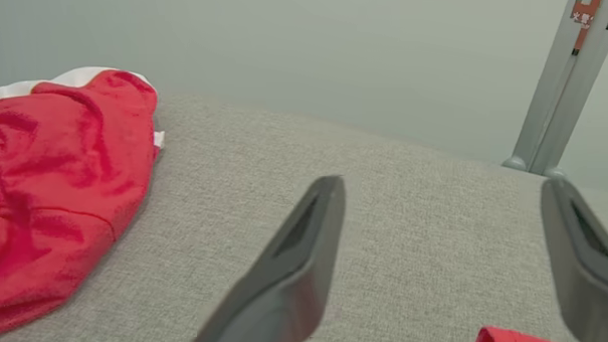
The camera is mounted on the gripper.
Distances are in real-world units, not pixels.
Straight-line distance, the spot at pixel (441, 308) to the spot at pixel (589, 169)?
Looks like 583 millimeters.
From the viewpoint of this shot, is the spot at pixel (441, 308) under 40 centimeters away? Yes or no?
yes
